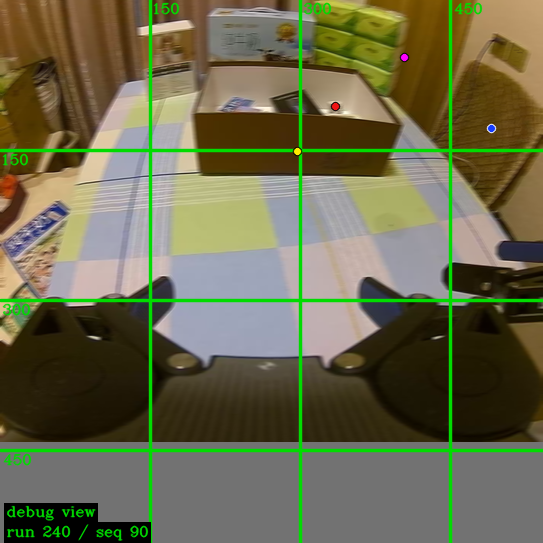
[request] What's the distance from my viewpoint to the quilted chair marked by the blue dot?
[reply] About 67.8 centimetres.
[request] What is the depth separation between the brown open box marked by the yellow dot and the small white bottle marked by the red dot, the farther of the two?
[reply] About 11.0 centimetres.
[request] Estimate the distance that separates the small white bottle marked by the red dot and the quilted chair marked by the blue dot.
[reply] About 61.2 centimetres.
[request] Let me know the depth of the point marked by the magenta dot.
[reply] About 76.5 centimetres.
